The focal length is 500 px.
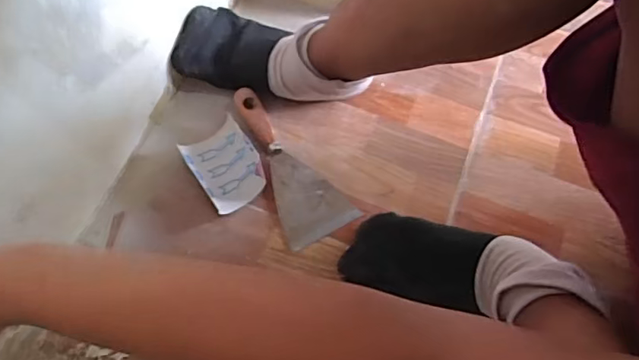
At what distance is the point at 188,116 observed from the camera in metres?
0.61

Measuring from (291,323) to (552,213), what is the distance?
41.5 centimetres

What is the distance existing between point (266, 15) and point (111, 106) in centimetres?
28.9

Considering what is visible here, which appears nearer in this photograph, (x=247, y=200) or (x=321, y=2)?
(x=247, y=200)

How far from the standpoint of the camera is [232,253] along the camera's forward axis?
0.54m

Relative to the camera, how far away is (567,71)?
447mm

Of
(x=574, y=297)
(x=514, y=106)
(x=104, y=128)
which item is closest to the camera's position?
(x=574, y=297)

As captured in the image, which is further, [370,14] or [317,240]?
[317,240]

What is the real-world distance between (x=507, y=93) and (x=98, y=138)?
49.0 cm

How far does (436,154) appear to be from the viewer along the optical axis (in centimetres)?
61.8

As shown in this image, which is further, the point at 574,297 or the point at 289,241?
the point at 289,241

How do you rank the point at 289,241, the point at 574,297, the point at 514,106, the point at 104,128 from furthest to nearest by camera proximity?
1. the point at 514,106
2. the point at 289,241
3. the point at 104,128
4. the point at 574,297

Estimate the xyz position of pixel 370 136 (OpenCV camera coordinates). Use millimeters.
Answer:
(60, -52, 620)

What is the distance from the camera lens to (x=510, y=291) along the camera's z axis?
429mm

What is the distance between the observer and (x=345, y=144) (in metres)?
0.61

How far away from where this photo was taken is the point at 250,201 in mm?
566

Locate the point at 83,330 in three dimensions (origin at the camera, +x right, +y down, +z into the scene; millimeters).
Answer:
(-128, 82, 263)

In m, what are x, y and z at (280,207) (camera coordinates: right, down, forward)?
(-0.044, 0.031, 0.562)

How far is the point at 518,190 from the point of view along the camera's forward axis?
59.7 centimetres

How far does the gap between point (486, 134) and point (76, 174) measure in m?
0.47

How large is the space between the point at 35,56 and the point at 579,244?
0.56 m

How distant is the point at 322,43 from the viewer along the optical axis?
512mm

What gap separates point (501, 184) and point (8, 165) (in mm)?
505
